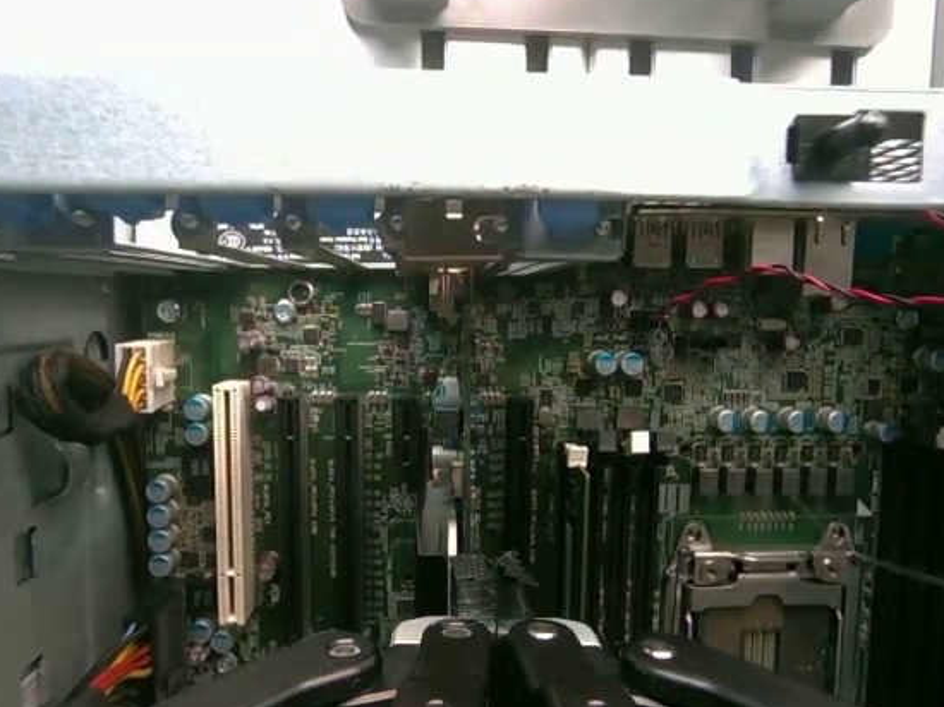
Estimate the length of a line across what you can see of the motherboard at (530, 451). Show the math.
True size ≈ 27.3 cm
Edge pixels: (148, 439), (879, 462)
Size in pixels = √((879 − 148)² + (462 − 439)²) = 731 px
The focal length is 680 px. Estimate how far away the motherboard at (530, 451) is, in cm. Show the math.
Distance from the camera = focal length × true size / size in pixels = 680 × 27.3 / 731 = 25.4 cm
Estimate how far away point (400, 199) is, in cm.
13.1
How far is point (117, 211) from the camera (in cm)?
12.4
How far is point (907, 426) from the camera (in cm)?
25.2
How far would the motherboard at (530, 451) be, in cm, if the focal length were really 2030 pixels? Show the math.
Distance from the camera = focal length × true size / size in pixels = 2030 × 27.3 / 731 = 75.8 cm
